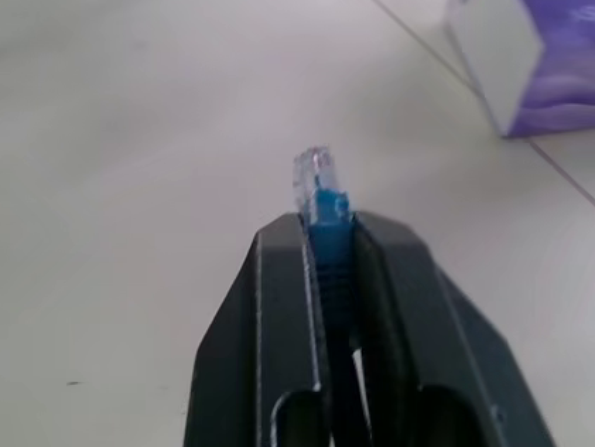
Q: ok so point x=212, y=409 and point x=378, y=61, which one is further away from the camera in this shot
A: point x=378, y=61
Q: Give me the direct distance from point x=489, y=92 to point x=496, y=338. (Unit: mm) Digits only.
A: 244
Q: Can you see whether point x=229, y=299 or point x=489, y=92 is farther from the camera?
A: point x=489, y=92
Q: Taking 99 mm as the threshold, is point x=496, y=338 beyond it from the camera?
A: No.
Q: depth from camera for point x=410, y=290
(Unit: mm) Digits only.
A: 70
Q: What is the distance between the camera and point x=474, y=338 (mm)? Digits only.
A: 67
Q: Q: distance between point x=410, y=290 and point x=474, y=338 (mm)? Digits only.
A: 9
